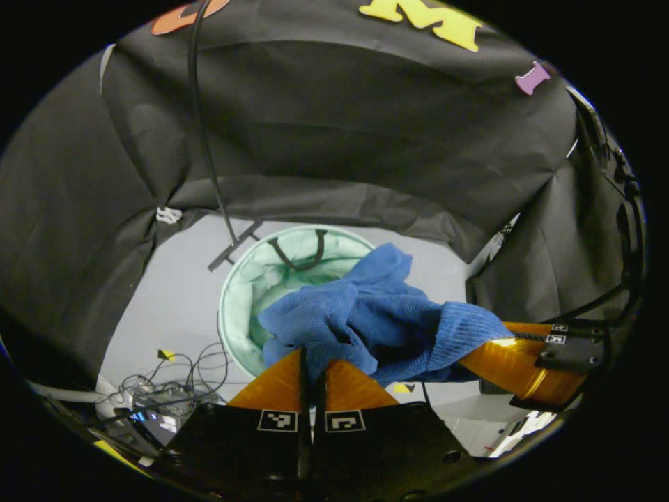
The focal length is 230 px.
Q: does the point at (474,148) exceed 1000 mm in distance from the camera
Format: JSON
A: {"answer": false}
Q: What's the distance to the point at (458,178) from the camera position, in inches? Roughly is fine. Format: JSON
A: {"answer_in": 27}
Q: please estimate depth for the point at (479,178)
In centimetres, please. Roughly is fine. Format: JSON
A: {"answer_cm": 67}
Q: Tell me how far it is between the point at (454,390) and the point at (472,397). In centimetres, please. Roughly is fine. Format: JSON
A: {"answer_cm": 14}
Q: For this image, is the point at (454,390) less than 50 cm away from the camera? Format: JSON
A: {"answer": false}
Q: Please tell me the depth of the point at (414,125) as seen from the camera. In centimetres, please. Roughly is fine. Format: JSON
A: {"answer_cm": 52}
